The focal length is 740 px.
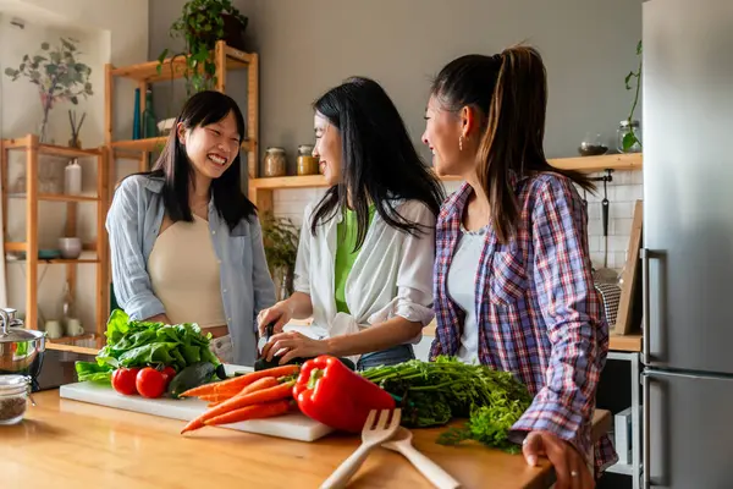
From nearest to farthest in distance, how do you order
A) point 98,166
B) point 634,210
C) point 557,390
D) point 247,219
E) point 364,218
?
point 557,390, point 364,218, point 247,219, point 634,210, point 98,166

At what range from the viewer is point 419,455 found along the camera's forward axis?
1.02 meters

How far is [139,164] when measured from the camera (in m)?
4.98

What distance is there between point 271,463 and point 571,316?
53 centimetres

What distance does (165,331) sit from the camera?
149cm

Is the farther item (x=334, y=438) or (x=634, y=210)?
(x=634, y=210)

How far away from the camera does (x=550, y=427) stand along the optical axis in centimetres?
107

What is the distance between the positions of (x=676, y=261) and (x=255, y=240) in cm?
145

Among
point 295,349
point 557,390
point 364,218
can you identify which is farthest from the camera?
point 364,218

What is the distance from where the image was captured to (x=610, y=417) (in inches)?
54.5

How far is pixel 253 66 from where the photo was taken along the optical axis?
453 centimetres

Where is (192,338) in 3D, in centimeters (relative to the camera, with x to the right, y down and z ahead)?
(-36, 19, 152)

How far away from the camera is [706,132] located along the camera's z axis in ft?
8.30

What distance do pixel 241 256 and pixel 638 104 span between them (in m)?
2.03

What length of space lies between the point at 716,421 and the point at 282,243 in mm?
2393

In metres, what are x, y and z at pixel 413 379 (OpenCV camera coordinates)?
(0.08, 0.23, 1.27)

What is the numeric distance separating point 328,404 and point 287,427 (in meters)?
0.09

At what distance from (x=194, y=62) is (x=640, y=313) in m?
2.85

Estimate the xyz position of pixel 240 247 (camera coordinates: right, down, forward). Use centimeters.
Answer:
(-41, 1, 241)

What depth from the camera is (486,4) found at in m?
3.84

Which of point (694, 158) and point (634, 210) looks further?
point (634, 210)

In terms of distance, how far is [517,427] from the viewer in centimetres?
110

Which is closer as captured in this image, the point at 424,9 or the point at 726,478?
the point at 726,478
